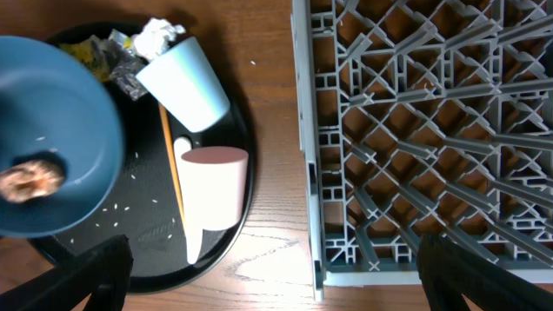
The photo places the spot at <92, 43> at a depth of 0.34 m.
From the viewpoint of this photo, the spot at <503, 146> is 0.32 m away.
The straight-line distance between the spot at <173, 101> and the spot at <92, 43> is 0.14 m.
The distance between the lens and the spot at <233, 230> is 0.37 m.
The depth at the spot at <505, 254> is 0.34 m.
